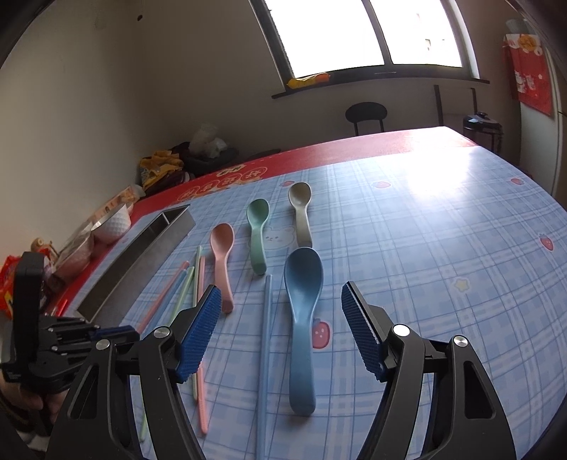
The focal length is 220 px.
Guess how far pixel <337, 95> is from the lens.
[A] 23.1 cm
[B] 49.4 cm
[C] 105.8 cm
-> C
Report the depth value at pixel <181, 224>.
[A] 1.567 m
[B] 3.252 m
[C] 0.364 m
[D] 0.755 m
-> C
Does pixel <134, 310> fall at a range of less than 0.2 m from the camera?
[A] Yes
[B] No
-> B
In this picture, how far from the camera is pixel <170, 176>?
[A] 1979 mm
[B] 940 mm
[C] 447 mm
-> B
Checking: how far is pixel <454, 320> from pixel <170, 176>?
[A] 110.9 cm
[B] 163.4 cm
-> A
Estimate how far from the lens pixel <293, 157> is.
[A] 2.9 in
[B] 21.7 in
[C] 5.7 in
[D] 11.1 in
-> B
